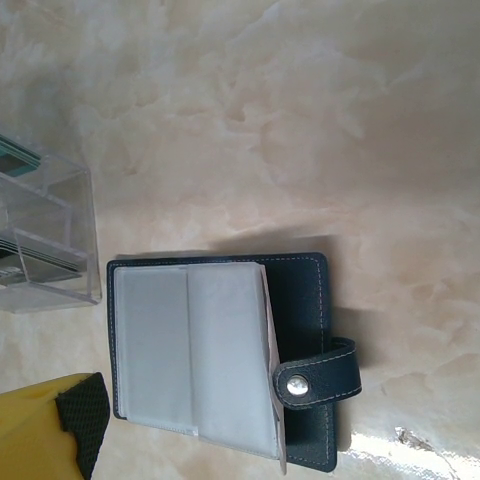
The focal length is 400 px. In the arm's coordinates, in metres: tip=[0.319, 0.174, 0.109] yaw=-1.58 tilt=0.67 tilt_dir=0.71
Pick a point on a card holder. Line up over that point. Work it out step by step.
Card holder: pixel (317, 359)
Where the gripper would land: (396, 326)
Error right in the image ≈ -0.028 m
Error up in the image ≈ -0.011 m
Image right, in the arm's axes = (cos(yaw), sin(yaw)) = (cos(-1.58), sin(-1.58)) = (-0.009, -1.000)
Image up, in the arm's axes = (-sin(yaw), cos(yaw)) = (1.000, -0.009)
Move = error right * image right + error up * image up = -0.028 * (-0.009, -1.000) + (-0.011) * (1.000, -0.009) = (-0.011, 0.028) m
Goal = tip + move = (0.319, 0.174) + (-0.011, 0.028) = (0.308, 0.202) m
Distance to move = sqrt((-0.011)^2 + 0.028^2) = 0.030 m
Lined up before moving (within 0.02 m)? 0.030 >= 0.02, so no
